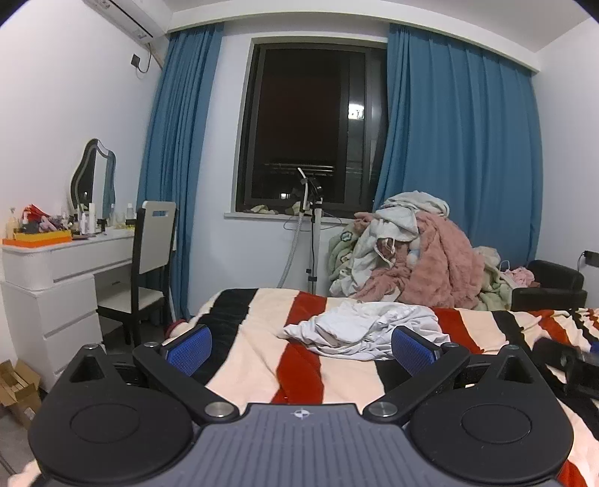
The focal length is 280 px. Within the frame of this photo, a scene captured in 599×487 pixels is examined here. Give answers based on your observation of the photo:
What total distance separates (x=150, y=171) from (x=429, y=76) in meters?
2.10

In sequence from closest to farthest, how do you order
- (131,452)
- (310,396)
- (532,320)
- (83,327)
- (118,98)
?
1. (131,452)
2. (310,396)
3. (532,320)
4. (83,327)
5. (118,98)

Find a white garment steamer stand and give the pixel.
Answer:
[314,239]

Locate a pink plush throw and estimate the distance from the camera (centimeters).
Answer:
(444,262), 114.1 centimeters

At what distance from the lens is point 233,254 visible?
6.316 feet

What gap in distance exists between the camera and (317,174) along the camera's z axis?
1.83 m

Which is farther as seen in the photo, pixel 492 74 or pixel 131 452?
pixel 492 74

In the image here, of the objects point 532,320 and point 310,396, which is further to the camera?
point 532,320

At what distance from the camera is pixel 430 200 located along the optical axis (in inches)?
52.82

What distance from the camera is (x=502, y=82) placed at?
131.7 centimetres

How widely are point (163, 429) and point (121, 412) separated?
13 mm

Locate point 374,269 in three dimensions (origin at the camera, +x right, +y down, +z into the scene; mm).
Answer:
(365, 45, 1368)

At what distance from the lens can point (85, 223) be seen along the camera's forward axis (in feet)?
3.55

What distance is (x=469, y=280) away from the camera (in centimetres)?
114.3

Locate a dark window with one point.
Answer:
(310, 127)

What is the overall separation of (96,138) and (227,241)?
1.16 metres

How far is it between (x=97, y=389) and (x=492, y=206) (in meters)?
2.02

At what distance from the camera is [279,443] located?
49 millimetres

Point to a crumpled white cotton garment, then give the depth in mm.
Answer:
(365, 331), 572 mm

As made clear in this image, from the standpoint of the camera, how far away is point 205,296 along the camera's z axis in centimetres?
201.0

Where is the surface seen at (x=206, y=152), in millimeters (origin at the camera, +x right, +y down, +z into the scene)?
(-687, -783, 1848)
